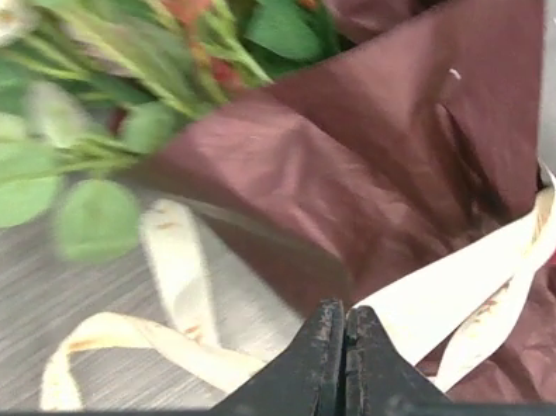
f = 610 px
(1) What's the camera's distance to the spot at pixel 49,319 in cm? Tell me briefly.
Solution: Roughly 29.0 cm.
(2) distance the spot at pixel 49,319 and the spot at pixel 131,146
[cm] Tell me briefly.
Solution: Roughly 9.3 cm.
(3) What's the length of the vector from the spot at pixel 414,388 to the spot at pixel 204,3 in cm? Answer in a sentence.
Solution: I'd say 20.7 cm.
